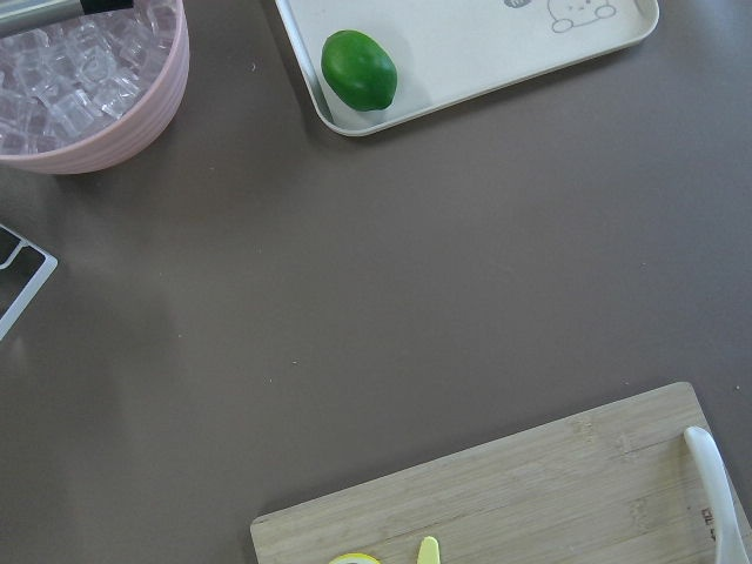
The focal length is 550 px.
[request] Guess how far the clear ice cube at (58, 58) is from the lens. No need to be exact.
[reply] 400 mm.
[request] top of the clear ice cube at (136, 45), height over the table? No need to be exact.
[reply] 64 mm.
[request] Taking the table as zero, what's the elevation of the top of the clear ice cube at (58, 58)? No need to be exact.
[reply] 65 mm.
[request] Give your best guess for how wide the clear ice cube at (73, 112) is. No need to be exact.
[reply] 25 mm.
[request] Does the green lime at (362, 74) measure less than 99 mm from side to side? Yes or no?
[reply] Yes.
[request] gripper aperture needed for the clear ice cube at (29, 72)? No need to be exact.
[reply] 22 mm.
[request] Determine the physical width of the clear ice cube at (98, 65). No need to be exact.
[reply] 30 mm.
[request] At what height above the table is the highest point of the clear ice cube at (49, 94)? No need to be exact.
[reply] 64 mm.
